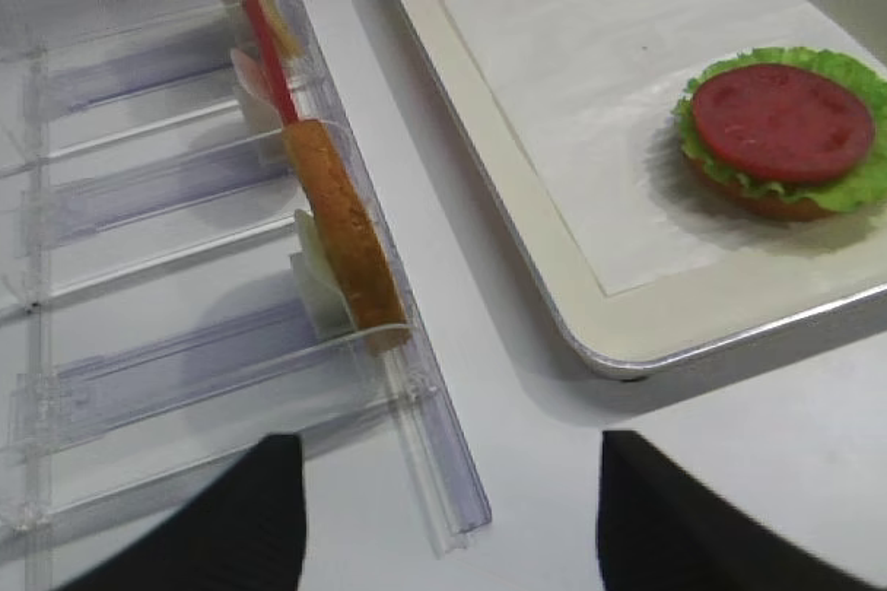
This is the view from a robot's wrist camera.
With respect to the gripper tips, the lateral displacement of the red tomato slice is 16.0 centimeters to the right.
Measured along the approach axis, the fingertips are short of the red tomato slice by 24.8 centimeters.
